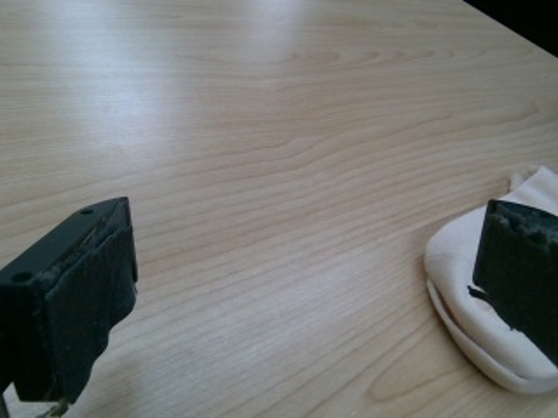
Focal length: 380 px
Q: Distance of point [459, 337] from the lens?
A: Approx. 155 mm
Q: What is the distance between the camera and point [82, 204]?
A: Approx. 150 mm
Q: Estimate the camera's range to point [414, 131].
A: Approx. 268 mm
Q: Guess how far point [34, 239] is from the lens.
A: Approx. 135 mm
